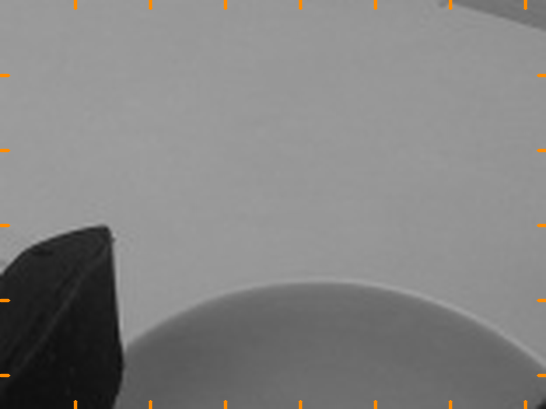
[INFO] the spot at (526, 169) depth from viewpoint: 0.295m
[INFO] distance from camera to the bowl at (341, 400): 0.184m
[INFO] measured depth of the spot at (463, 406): 0.171m
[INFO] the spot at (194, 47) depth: 0.343m
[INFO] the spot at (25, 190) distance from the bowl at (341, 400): 0.155m
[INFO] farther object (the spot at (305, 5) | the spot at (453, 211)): the spot at (305, 5)
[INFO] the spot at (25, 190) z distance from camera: 0.282m
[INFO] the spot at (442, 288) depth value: 0.255m
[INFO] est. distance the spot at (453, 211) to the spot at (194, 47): 0.140m
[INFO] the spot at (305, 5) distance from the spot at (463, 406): 0.244m
